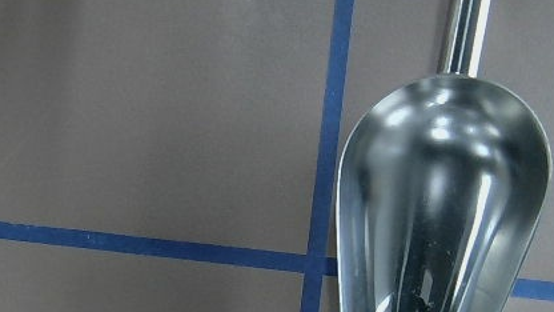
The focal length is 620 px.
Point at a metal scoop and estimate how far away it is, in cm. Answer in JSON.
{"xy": [445, 230], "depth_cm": 30.2}
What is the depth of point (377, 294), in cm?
31.3
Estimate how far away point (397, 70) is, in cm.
33.9
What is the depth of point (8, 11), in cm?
36.0
